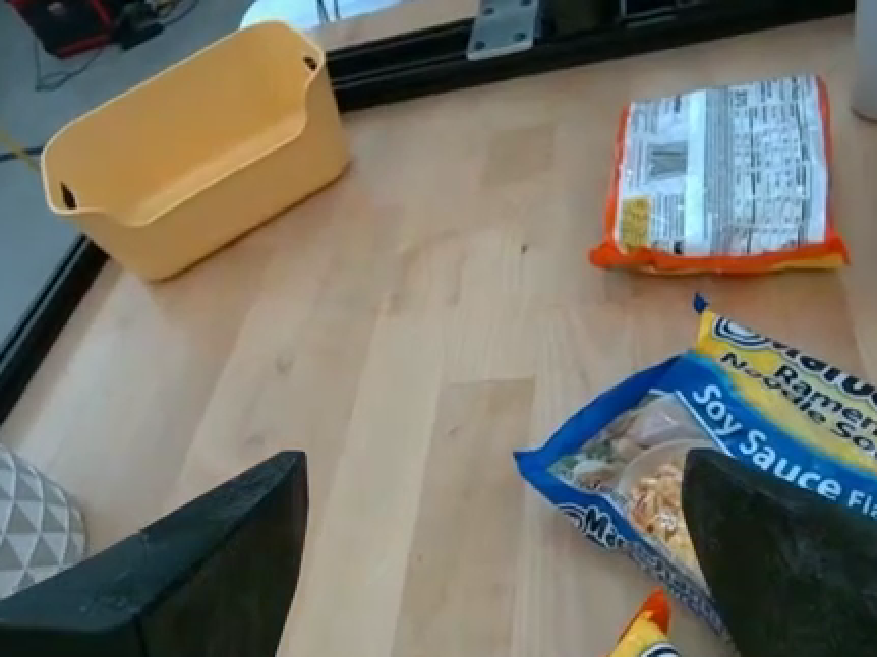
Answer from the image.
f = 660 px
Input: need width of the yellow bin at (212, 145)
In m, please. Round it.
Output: It's about 0.18 m across.
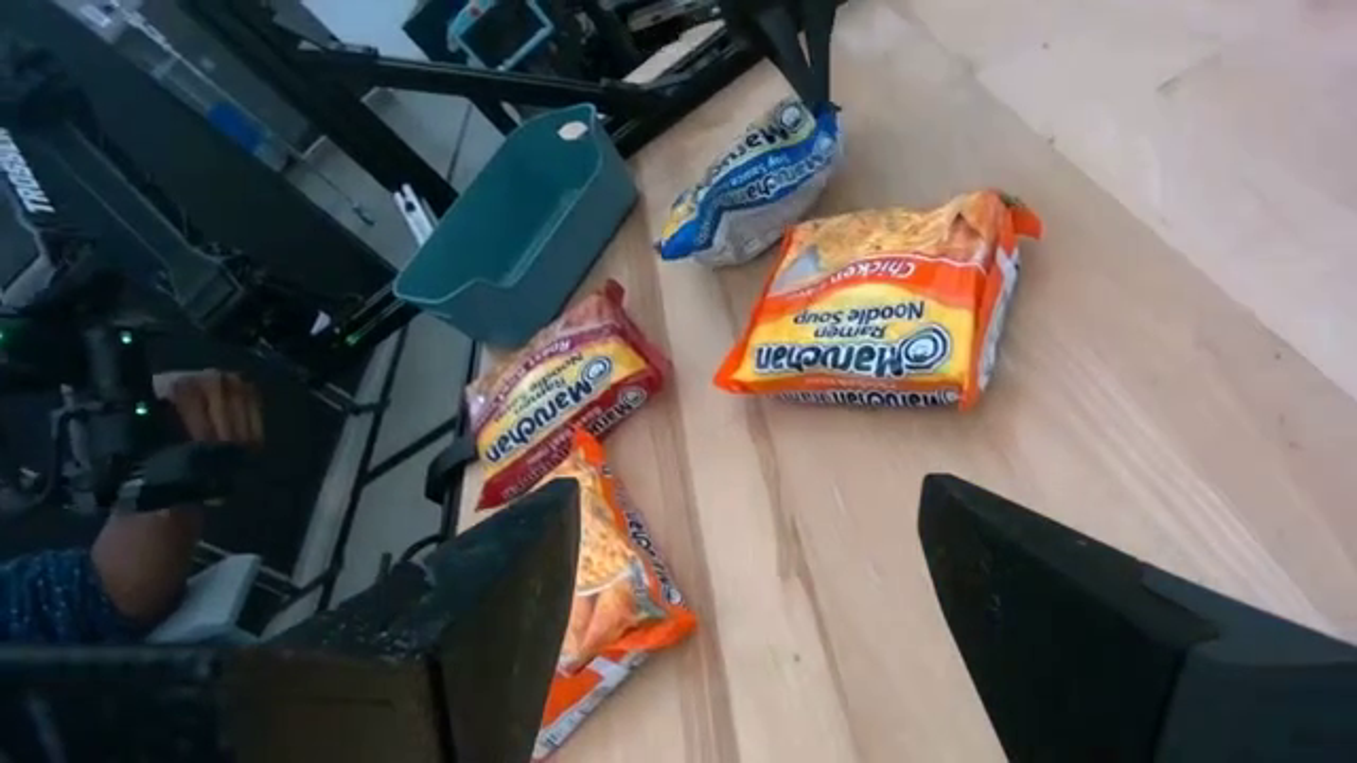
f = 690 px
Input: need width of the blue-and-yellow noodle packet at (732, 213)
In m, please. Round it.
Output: It's about 0.05 m across.
